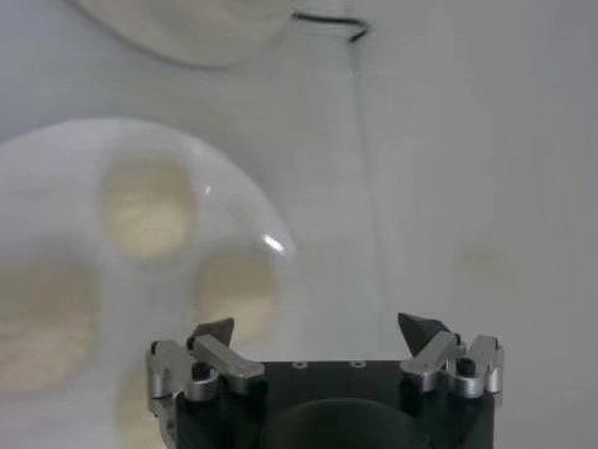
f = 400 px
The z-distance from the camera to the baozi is 34 cm.
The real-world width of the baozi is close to 8 cm.
